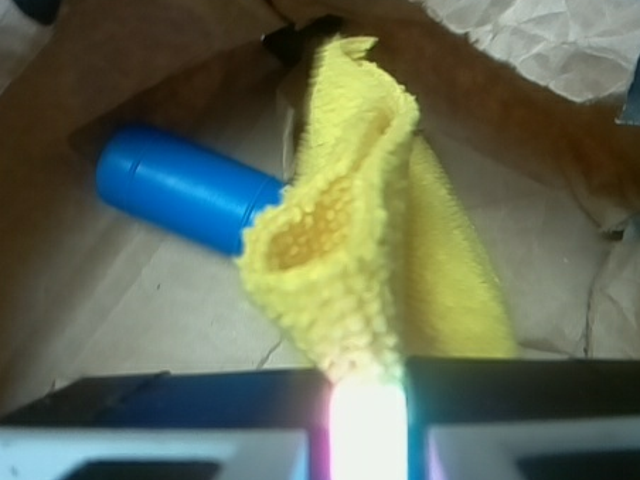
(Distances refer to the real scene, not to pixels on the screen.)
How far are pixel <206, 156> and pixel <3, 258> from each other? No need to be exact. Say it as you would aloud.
seventy-six millimetres
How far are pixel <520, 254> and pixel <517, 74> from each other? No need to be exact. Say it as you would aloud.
eighty-nine millimetres
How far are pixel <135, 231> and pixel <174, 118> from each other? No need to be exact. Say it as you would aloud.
forty-seven millimetres
